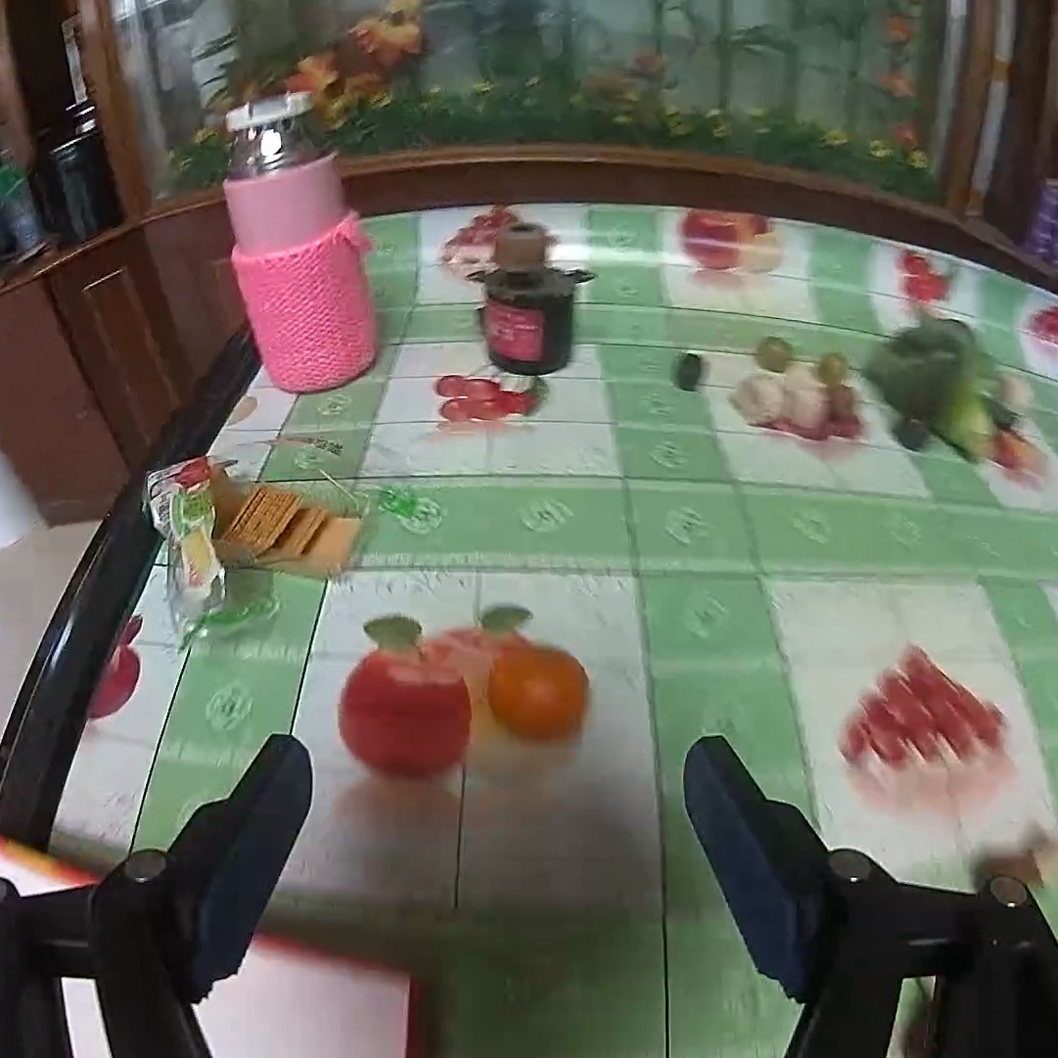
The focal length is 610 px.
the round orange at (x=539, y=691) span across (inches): 1.4
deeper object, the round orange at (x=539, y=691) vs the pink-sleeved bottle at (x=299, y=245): pink-sleeved bottle
